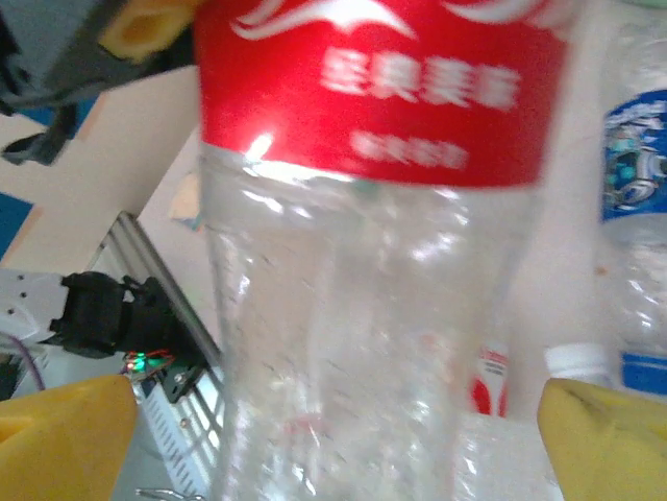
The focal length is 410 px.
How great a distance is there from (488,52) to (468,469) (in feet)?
1.00

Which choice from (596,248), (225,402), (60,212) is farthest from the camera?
(60,212)

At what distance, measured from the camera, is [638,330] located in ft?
0.74

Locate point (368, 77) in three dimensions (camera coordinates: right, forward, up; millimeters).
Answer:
(5, 52, 22)

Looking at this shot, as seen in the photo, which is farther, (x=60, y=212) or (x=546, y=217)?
(x=60, y=212)

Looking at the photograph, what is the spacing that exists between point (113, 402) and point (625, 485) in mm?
98

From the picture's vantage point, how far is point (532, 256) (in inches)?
12.09

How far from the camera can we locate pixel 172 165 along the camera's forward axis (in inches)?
27.44

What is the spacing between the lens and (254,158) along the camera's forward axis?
0.205ft

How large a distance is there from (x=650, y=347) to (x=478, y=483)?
142 millimetres

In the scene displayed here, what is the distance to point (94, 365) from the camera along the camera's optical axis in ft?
2.08

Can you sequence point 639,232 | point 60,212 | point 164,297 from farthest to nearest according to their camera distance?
point 60,212, point 164,297, point 639,232

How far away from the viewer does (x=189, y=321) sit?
1.697ft

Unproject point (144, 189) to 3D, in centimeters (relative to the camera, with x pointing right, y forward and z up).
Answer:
(-34.6, 75.5, 11.3)

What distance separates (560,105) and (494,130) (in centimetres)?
33.9

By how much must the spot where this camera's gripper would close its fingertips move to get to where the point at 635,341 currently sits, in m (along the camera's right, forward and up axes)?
(0.169, 0.133, -0.018)

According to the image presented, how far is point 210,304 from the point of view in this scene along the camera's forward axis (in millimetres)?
515

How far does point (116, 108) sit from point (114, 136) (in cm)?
4.6

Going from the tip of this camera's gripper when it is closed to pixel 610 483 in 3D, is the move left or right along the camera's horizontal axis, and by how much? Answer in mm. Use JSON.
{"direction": "right", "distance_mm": 48}

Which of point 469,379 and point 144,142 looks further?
point 144,142

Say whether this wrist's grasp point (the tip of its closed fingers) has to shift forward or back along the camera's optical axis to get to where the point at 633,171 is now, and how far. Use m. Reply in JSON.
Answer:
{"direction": "forward", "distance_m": 0.140}

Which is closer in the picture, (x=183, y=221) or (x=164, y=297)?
(x=164, y=297)

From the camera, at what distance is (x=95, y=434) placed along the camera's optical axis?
81mm

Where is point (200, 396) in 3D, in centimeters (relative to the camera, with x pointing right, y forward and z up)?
(-15.1, 47.0, -16.8)

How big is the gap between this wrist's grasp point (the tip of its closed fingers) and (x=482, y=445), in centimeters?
24.1

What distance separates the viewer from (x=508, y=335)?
29.9 centimetres

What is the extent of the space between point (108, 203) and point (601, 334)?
752 millimetres
